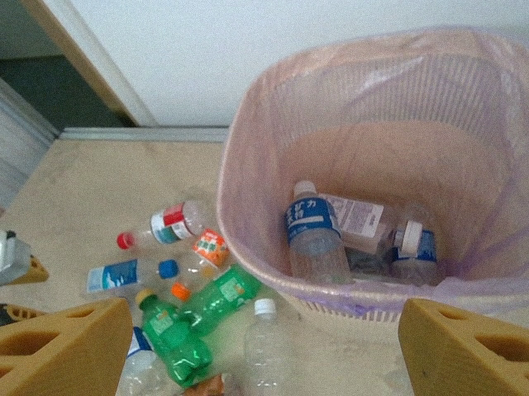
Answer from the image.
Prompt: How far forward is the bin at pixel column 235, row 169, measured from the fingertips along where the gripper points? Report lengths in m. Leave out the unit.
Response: 0.192

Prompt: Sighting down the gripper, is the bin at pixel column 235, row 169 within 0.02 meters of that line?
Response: no

